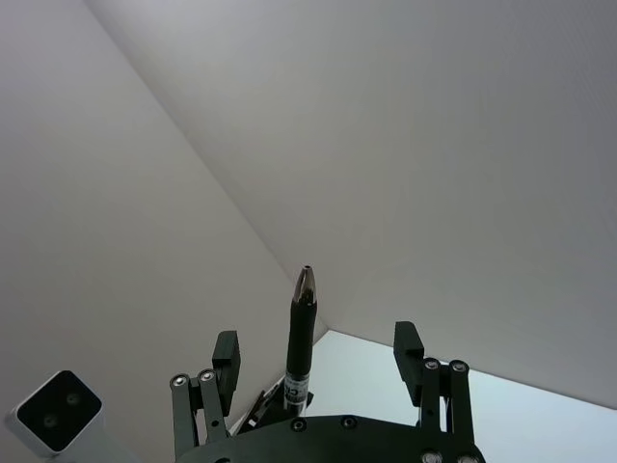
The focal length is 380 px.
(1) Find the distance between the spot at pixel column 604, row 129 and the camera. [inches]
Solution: ~9.3in
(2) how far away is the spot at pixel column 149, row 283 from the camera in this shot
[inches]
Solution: ~30.1in
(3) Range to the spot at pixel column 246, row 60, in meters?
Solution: ~0.485m
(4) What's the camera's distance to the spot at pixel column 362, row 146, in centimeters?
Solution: ~41.8cm
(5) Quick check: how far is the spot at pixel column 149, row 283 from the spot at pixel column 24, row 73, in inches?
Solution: ~17.8in
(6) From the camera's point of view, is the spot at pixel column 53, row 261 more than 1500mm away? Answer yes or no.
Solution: no
